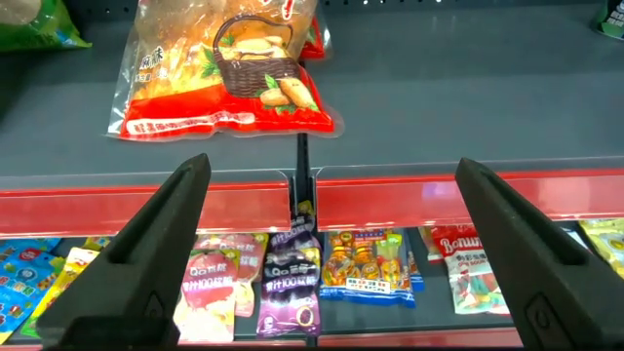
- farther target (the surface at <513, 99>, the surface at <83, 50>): the surface at <83, 50>
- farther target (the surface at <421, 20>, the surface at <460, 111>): the surface at <421, 20>
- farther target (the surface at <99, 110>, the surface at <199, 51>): the surface at <99, 110>
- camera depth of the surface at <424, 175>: 0.196 meters
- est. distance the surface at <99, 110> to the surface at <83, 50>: 0.119 meters
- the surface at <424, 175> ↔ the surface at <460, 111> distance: 0.076 meters
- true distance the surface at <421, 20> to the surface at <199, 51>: 0.251 meters
